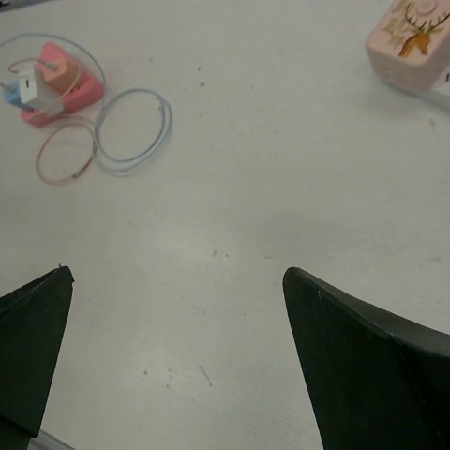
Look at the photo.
- If I rotate the picture 90 degrees clockwise, is the gripper below or above the pink cube plug at (417,38)?
= above
- If this photo were mirrored left to right, would the pink cube plug at (417,38) end up on the right half?
= no
